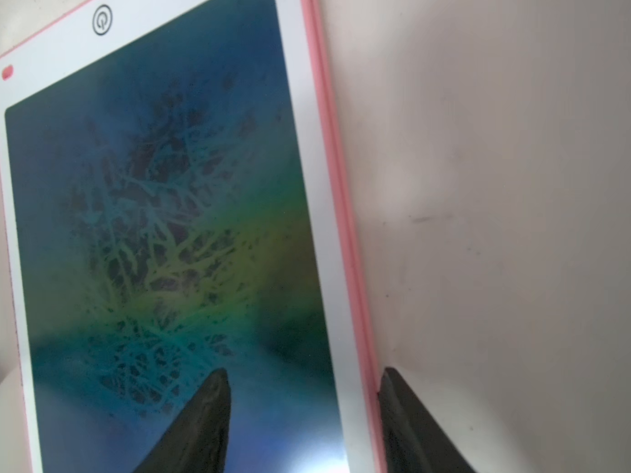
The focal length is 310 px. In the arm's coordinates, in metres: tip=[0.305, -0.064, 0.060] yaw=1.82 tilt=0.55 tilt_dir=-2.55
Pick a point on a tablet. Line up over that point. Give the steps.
Tablet: pixel (181, 242)
Where the gripper would land: (318, 367)
Gap right in the image ~ -0.055 m
Gap up in the image ~ 0.044 m
Image right, in the arm's axes = (cos(yaw), sin(yaw)) = (cos(1.82), sin(1.82)) = (-0.247, 0.969)
Image up, in the arm's axes = (-sin(yaw), cos(yaw)) = (-0.969, -0.247)
Move = gap right * image right + gap up * image up = -0.055 * (-0.247, 0.969) + 0.044 * (-0.969, -0.247) = (-0.029, -0.064) m
New position = tip + move = (0.305, -0.064) + (-0.029, -0.064) = (0.276, -0.128) m
Length of the move = sqrt((-0.029)**2 + (-0.064)**2) = 0.070 m
Lined up already (within 0.02 m)? 0.070 >= 0.02, so no
